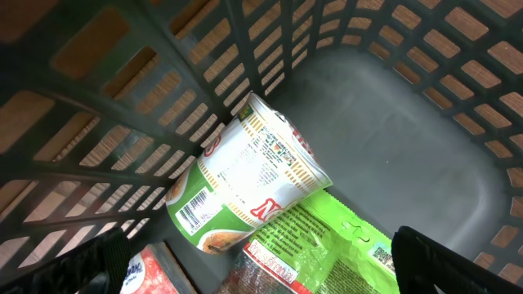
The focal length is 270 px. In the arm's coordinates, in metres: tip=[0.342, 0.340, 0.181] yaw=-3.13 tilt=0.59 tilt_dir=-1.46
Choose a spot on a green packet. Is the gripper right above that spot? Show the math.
Green packet: at (322, 237)
Going straight down, the gripper lands at: (269, 213)
Error right in the image ~ 0.046 m
Error up in the image ~ -0.027 m
Image right, in the arm's axes = (cos(yaw), sin(yaw)) = (cos(-3.13), sin(-3.13)) = (-1.000, -0.012)
Image up, in the arm's axes = (-sin(yaw), cos(yaw)) = (0.012, -1.000)
Move = error right * image right + error up * image up = 0.046 * (-1.000, -0.012) + (-0.027) * (0.012, -1.000) = (-0.046, 0.026) m
Target = tip + move = (0.342, 0.340) + (-0.046, 0.026) = (0.296, 0.366) m
Distance to move = sqrt((-0.046)**2 + 0.026**2) = 0.053 m
Lined up (within 0.02 m)? 0.053 >= 0.02, so no
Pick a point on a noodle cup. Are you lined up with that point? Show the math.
Noodle cup: at (244, 176)
Going straight down, the gripper lands at: (269, 213)
Error right in the image ~ -0.016 m
Error up in the image ~ 0.024 m
Image right, in the arm's axes = (cos(yaw), sin(yaw)) = (cos(-3.13), sin(-3.13)) = (-1.000, -0.012)
Image up, in the arm's axes = (-sin(yaw), cos(yaw)) = (0.012, -1.000)
Move = error right * image right + error up * image up = -0.016 * (-1.000, -0.012) + 0.024 * (0.012, -1.000) = (0.016, -0.024) m
Target = tip + move = (0.342, 0.340) + (0.016, -0.024) = (0.358, 0.316) m
Distance to move = sqrt(0.016**2 + (-0.024)**2) = 0.029 m
Lined up (within 0.02 m)? 0.029 >= 0.02, so no
